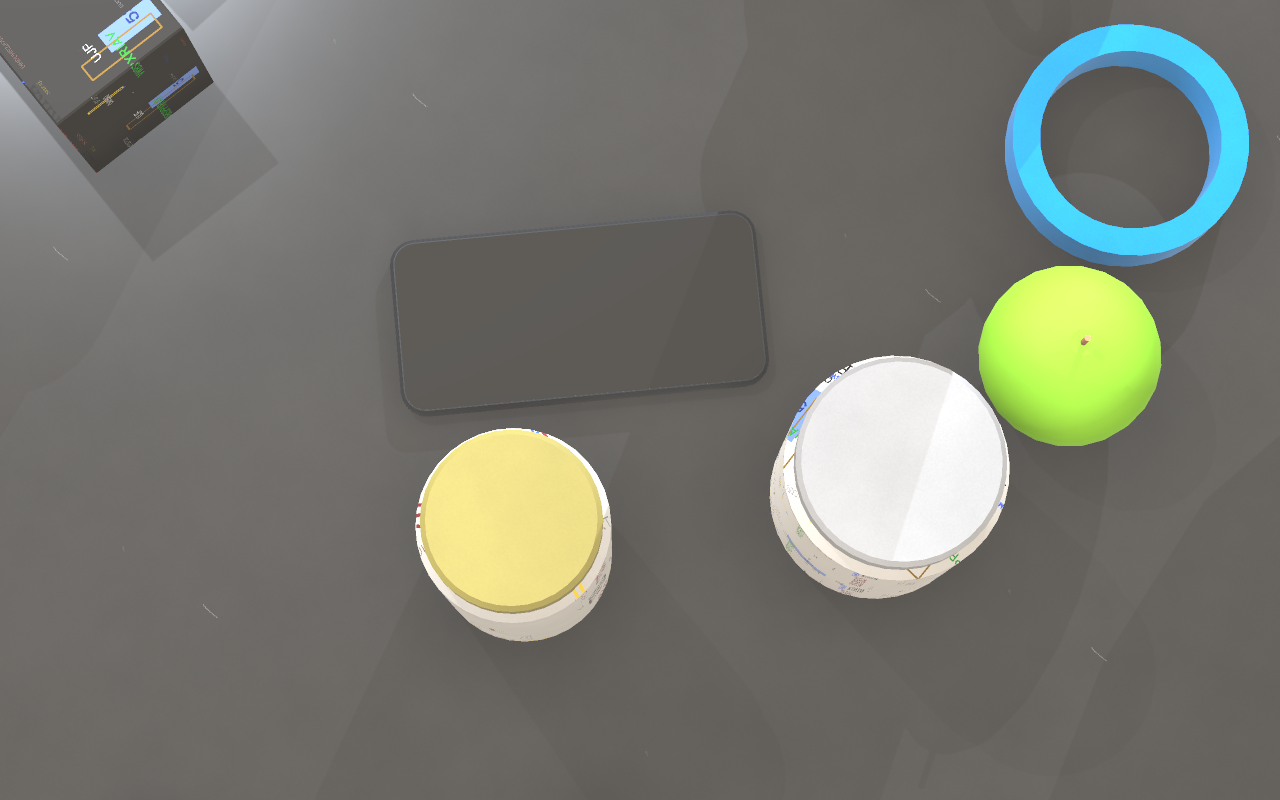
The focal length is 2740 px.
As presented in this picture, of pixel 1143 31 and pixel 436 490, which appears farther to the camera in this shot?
pixel 1143 31

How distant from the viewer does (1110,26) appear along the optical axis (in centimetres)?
115.1

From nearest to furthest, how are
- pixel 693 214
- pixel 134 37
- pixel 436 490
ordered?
1. pixel 436 490
2. pixel 134 37
3. pixel 693 214

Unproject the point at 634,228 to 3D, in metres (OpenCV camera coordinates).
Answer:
(-0.002, -0.072, 1.153)

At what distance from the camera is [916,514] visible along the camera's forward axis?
3.353 ft

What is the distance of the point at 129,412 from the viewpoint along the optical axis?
45.23 inches

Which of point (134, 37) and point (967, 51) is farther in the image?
point (967, 51)

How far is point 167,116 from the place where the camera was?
45.84 inches

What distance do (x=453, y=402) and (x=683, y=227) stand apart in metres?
0.122

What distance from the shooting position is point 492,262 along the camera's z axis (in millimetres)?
1151

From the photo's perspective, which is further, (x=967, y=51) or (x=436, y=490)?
(x=967, y=51)

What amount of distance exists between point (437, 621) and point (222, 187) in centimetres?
20.6

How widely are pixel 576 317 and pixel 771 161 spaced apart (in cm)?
10.8

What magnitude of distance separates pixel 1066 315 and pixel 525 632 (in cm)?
24.9

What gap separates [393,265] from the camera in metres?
1.150

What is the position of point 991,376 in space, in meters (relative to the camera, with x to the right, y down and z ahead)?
(0.142, -0.010, 1.109)

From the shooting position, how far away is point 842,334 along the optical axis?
1.156 metres

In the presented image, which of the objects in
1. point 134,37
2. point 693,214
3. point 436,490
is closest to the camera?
point 436,490

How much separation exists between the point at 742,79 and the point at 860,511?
236 millimetres

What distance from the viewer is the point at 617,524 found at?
114.4 cm

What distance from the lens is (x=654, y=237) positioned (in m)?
1.153

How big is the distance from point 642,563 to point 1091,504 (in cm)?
18.9

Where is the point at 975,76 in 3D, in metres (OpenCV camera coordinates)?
(0.144, -0.138, 1.172)
